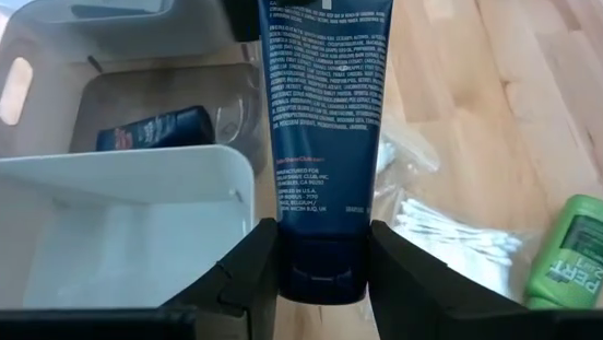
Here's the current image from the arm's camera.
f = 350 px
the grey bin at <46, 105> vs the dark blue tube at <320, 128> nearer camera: The dark blue tube
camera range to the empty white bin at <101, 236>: 272 mm
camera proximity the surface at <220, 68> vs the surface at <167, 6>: The surface at <167, 6>
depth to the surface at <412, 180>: 283 mm
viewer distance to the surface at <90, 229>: 275 mm
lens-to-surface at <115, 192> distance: 259 mm
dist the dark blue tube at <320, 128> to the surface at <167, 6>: 244 mm
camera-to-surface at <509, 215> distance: 269 mm
